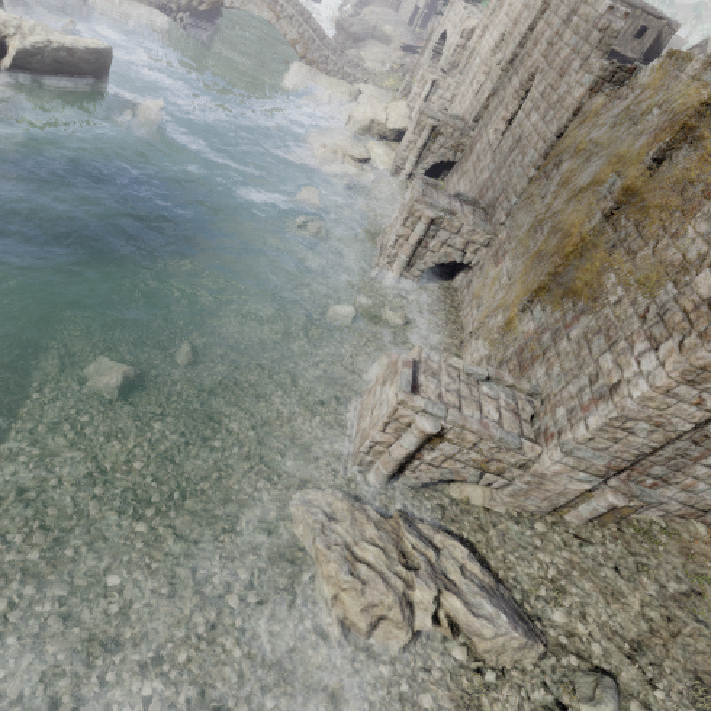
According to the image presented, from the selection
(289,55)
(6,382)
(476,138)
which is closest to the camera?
(6,382)

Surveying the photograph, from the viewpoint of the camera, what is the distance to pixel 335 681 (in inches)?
337

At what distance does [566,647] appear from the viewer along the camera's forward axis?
31.8 feet

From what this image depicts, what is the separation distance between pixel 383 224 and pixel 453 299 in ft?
19.5

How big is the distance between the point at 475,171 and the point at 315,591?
19051mm

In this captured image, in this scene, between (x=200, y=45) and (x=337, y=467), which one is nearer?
(x=337, y=467)

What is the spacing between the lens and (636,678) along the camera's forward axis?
9477mm

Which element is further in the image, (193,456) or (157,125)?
(157,125)

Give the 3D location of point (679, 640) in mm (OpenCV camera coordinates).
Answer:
(6202, 5464, 10007)

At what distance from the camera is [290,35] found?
33.6 m

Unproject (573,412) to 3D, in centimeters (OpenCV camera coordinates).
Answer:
(438, 112, 1000)

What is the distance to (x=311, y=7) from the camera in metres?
60.7

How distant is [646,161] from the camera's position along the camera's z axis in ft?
34.6

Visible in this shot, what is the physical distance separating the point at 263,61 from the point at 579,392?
38071 millimetres

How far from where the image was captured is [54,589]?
26.8ft

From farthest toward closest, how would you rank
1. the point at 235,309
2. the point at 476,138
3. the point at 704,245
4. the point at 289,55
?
the point at 289,55
the point at 476,138
the point at 235,309
the point at 704,245

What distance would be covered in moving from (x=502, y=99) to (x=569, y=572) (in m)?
19.9

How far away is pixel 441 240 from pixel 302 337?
6.51 meters

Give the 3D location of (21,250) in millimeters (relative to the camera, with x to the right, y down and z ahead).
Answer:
(-10844, -3415, 13905)

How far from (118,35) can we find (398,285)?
2727 cm

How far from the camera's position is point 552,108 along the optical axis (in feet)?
53.4

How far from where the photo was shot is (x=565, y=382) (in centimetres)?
1105
